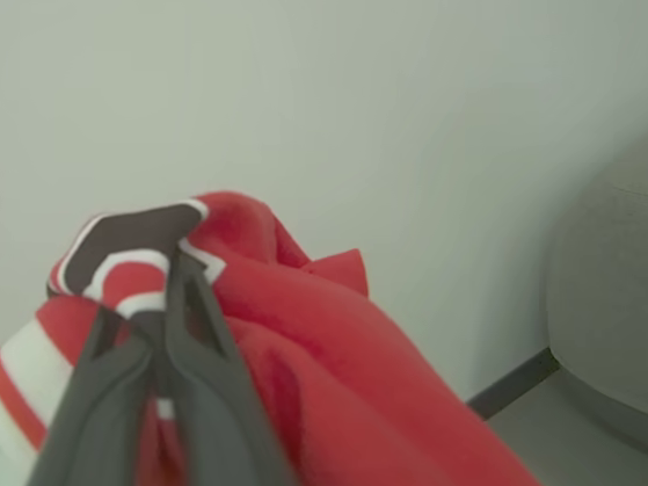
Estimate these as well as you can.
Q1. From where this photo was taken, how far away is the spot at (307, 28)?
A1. 18.4 inches

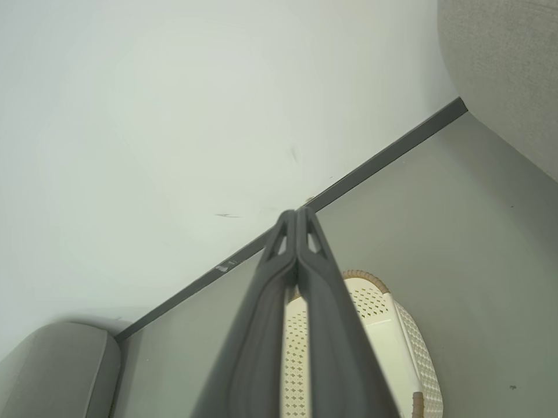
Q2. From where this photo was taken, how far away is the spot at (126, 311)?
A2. 45.3 inches

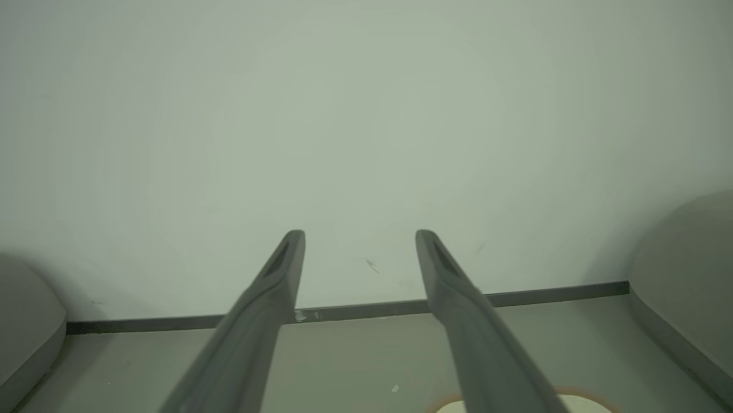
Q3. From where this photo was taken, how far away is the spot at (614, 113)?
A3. 19.2 inches

